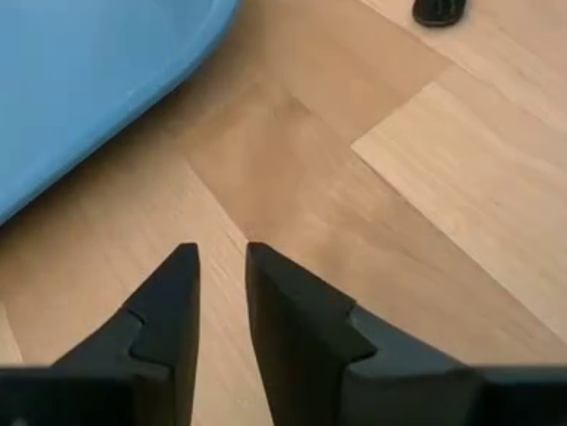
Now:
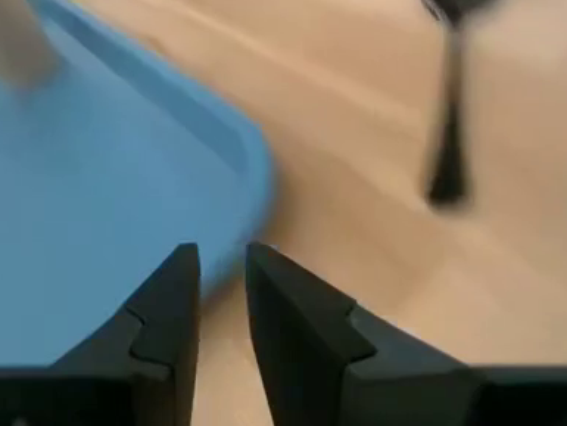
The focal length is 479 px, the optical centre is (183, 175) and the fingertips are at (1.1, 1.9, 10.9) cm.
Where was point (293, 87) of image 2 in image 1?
out of view
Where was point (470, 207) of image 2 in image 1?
[460, 21]
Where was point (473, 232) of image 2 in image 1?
[459, 48]
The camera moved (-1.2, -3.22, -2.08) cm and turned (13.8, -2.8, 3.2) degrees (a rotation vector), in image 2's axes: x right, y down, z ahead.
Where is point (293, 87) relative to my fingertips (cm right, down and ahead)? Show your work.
In image 1: out of view, so can't triangulate
Depth ≈ 27.1 cm
Right of the camera = (x - centre x) * depth / focal length = (293 - 183) * 27.1 / 479 = 6.2 cm
Down from the camera = (y - centre y) * depth / focal length = (87 - 175) * 27.1 / 479 = -5.0 cm
Offset = (right, down, depth) - fingertips = (6.2, -5.0, 27.1) - (1.1, 1.9, 10.9) = (5.1, -6.9, 16.2) cm
Between the fingers? no
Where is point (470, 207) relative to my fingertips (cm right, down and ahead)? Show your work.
In image 1: (460, 21)
Lens distortion: small
With the camera's turn undone = (460, 21) rotated by (-13.8, 2.8, -3.2) degrees = (471, 123)
Disparity in y = 123 - 207 = -84 px
Pixels from centre = 123 - 175 = -52 px
Depth = (focal length * move down - pixels from centre * move ahead) / disparity = (479 * (-3.22) - (-52) * (-2.08)) / (-84) = (-1542.38 - 108.16) / (-84) = -1650.54 / (-84) = 19.6 cm
Right of the camera ≈ 11.9 cm
Down from the camera ≈ 1.3 cm
Offset = (right, down, depth) - fingertips = (11.9, 1.3, 19.6) - (1.1, 1.9, 10.9) = (10.8, -0.6, 8.7) cm
Between the fingers? no
